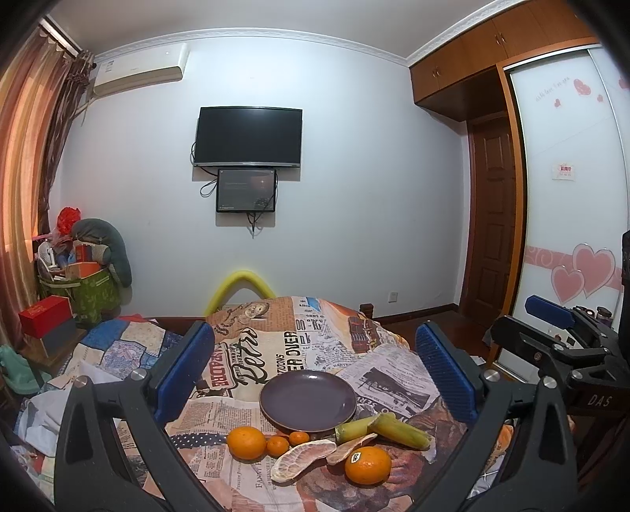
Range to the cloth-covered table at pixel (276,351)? Depth: 0.65 m.
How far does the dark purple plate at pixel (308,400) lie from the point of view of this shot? Depth: 0.44 m.
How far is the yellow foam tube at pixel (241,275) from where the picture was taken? It's about 1.62 m away.
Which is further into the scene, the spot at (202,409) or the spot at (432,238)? The spot at (432,238).
